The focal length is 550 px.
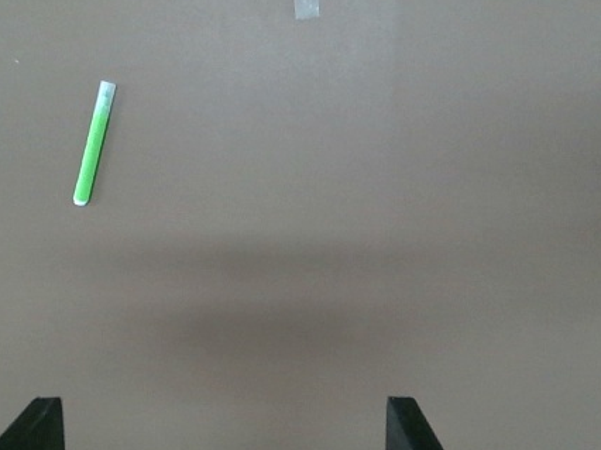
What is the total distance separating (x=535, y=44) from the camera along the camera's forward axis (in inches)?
21.85

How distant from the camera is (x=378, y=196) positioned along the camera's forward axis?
0.575 meters

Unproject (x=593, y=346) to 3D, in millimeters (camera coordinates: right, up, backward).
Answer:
(315, -130, -616)

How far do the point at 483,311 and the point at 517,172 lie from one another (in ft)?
0.494

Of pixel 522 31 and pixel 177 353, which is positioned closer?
pixel 522 31

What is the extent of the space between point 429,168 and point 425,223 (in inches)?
2.27

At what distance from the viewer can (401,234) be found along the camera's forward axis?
22.98 inches

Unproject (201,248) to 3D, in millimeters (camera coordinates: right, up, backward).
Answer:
(-106, -25, -577)

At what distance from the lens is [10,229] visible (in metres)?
0.564

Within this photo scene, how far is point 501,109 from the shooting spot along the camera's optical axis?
565 millimetres

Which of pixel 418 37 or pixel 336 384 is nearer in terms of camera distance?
pixel 418 37

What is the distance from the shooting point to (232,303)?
58.9 centimetres

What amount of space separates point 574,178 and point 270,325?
13.89 inches

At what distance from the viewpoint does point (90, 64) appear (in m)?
0.537

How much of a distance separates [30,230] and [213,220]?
0.649 ft

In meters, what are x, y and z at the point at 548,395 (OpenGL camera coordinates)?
(0.270, -0.186, -0.624)

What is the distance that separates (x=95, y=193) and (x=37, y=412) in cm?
45.4

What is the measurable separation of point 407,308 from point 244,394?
0.201 m

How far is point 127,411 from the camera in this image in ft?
1.989

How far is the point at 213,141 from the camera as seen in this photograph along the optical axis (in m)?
0.557
